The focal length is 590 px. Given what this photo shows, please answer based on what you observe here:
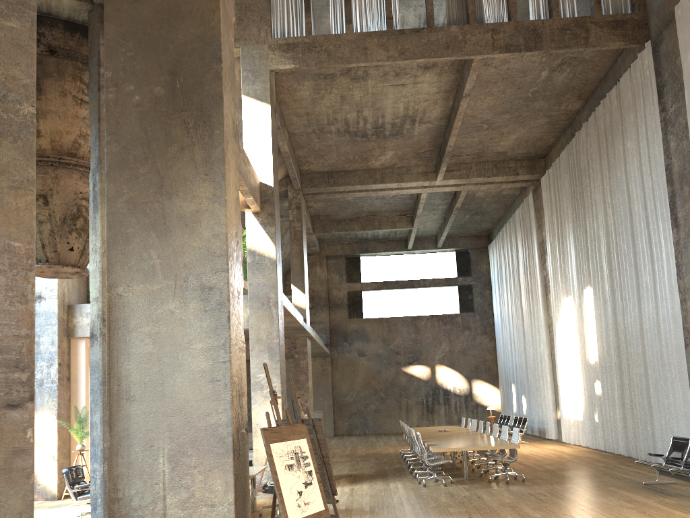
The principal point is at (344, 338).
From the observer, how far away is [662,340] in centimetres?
1216

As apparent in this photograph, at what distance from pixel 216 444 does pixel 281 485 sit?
0.65 metres

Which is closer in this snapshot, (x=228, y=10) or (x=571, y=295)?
(x=228, y=10)

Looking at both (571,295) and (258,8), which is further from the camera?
(571,295)

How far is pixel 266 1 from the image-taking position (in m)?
12.8

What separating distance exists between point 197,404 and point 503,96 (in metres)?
13.5

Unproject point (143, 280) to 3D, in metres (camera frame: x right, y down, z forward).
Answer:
(-1.77, -0.51, 5.20)

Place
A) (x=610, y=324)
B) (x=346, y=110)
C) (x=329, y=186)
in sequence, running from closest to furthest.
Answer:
(x=610, y=324)
(x=346, y=110)
(x=329, y=186)

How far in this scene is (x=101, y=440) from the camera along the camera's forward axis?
618cm

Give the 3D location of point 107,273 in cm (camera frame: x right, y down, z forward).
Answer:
(-209, -58, 522)

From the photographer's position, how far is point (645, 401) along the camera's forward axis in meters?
13.0

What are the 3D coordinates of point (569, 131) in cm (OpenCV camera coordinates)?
(654, -607, 1729)

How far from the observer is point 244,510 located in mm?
5335

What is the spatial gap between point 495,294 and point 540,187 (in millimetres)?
7560

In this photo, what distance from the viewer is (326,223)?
25.3 metres

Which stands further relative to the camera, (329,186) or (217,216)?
(329,186)

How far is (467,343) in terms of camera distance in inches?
1125

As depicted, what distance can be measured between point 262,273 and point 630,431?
9213mm

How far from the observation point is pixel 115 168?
5.31m

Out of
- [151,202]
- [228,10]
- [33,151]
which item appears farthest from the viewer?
[228,10]

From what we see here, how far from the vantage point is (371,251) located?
28889 millimetres

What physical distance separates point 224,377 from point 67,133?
14.5ft

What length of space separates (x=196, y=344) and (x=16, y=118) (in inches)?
89.7
